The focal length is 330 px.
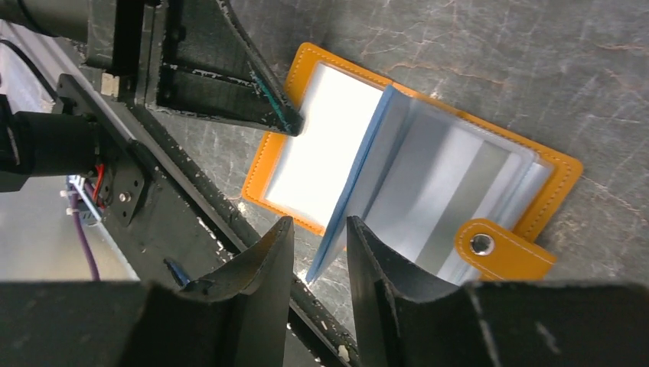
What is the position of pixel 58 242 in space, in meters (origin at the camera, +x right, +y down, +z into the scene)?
(-0.354, 0.078, 0.439)

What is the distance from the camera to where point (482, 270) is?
15.0 centimetres

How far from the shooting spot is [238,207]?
0.857 feet

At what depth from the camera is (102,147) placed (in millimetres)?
338

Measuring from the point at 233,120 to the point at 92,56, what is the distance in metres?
0.07

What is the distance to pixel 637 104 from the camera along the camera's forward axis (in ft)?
0.45

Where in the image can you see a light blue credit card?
[346,200]

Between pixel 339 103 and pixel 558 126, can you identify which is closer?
pixel 558 126

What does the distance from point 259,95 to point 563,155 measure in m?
0.15

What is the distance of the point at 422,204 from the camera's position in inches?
6.88

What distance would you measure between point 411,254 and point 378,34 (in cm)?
12.7

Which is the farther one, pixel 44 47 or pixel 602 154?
pixel 44 47

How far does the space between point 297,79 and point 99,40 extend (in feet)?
0.32

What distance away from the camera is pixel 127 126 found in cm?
33.7

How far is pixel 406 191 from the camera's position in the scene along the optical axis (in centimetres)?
17.8

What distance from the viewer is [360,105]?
0.19 m

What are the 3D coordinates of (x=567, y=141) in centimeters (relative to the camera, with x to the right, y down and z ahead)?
(11.1, -2.0, 14.9)

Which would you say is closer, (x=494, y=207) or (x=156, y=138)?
(x=494, y=207)
